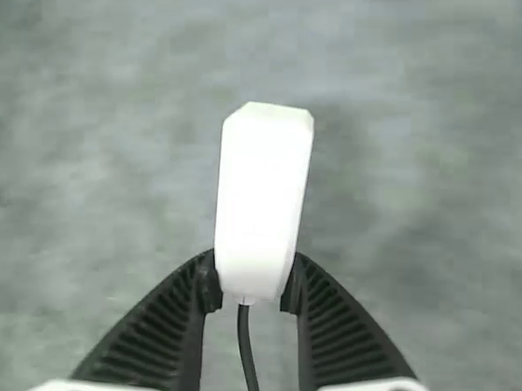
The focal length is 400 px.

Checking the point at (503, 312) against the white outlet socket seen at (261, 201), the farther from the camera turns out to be the point at (503, 312).
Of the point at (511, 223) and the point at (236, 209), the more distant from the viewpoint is the point at (511, 223).
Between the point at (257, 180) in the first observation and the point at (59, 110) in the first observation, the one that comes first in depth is the point at (257, 180) in the first observation.
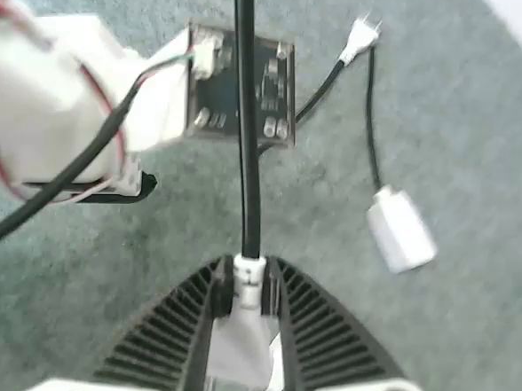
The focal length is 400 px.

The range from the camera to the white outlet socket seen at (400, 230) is 26.1 cm.
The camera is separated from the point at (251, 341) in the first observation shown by 16.3 cm.
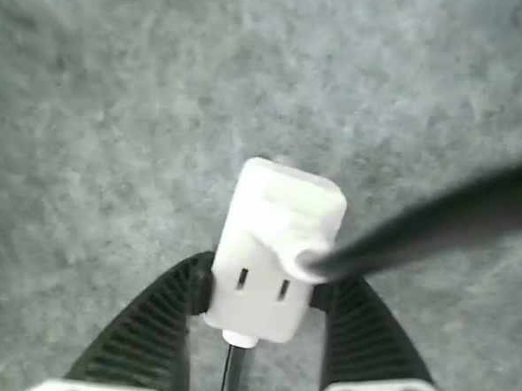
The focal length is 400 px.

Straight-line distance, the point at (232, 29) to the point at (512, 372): 14.6 cm.
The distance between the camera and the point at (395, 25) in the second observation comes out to 35.9 cm.
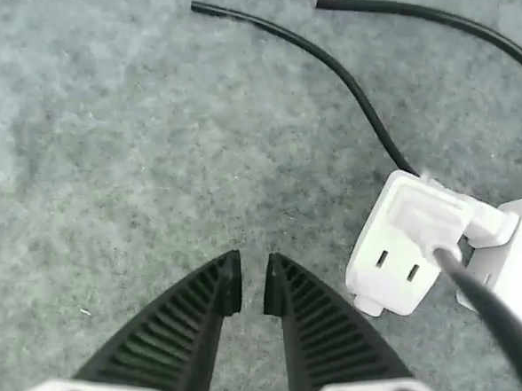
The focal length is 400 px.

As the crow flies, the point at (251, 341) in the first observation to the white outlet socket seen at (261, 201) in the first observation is 7.8 cm.
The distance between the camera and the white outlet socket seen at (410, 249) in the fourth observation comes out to 15.4 cm.
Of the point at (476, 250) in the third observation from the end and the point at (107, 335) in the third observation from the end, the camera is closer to the point at (107, 335) in the third observation from the end.
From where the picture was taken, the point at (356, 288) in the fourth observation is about 15.7 cm away.
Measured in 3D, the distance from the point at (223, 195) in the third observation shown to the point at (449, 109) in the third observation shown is 7.2 cm.
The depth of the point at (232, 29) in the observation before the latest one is 11.4 cm.
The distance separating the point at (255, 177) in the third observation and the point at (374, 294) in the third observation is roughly 4.4 cm.
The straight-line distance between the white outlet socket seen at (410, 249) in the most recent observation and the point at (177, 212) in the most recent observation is 9.5 cm.
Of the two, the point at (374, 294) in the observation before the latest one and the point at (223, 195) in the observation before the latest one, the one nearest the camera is the point at (374, 294) in the observation before the latest one.
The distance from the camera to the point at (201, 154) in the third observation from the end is 28.3 cm.
